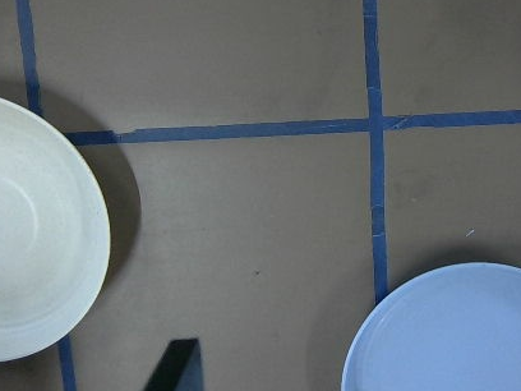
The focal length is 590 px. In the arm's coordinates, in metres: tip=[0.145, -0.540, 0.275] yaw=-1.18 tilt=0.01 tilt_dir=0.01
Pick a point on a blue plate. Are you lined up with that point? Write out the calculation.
Blue plate: pixel (455, 359)
Going straight down, the gripper lands at: (350, 175)
Error right in the picture ~ 0.079 m
Error up in the picture ~ -0.147 m
Picture right, in the arm's axes = (cos(yaw), sin(yaw)) = (cos(-1.18), sin(-1.18)) = (0.381, -0.925)
Picture up, in the arm's axes = (-sin(yaw), cos(yaw)) = (0.925, 0.381)
Move = error right * picture right + error up * picture up = 0.079 * (0.381, -0.925) + (-0.147) * (0.925, 0.381) = (-0.106, -0.129) m
Target = tip + move = (0.145, -0.540) + (-0.106, -0.129) = (0.039, -0.669) m
Distance to move = sqrt((-0.106)**2 + (-0.129)**2) = 0.167 m
Lined up (within 0.02 m)? 0.167 >= 0.02, so no
